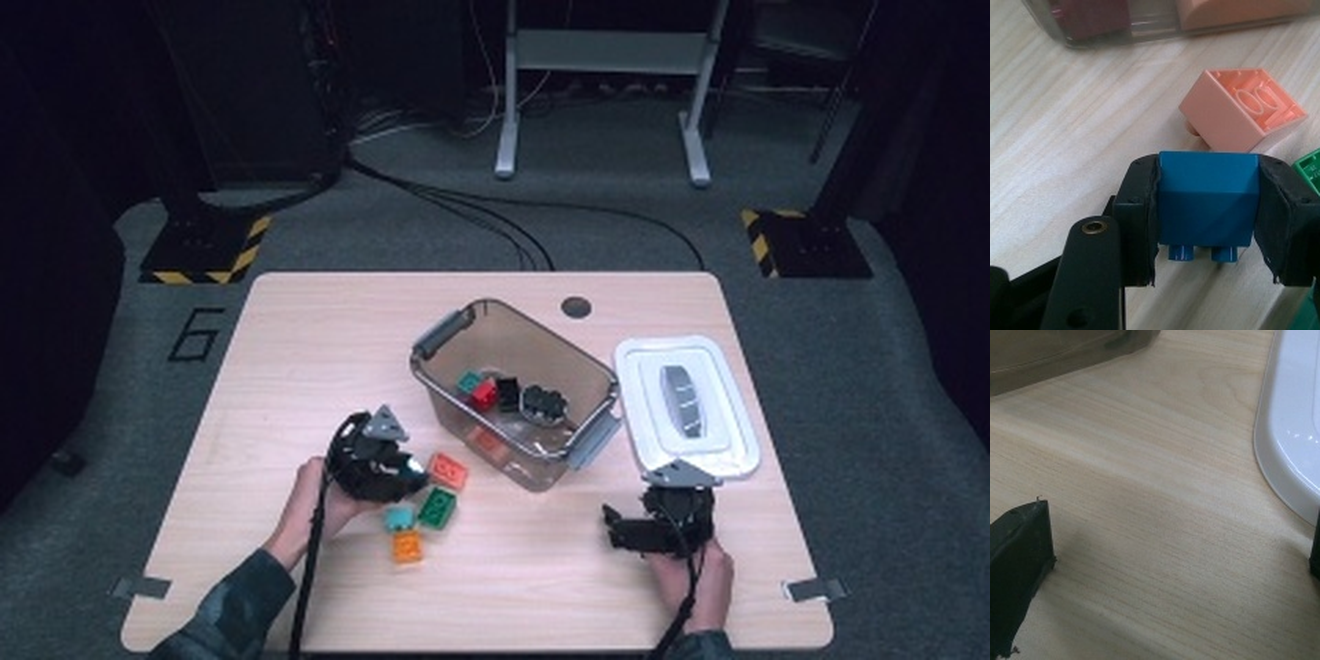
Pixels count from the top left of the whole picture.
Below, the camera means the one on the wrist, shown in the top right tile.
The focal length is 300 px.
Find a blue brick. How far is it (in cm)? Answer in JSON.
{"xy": [1206, 202], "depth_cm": 8.4}
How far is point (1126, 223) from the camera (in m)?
0.07
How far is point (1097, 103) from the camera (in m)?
0.14
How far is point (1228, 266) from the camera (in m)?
0.12
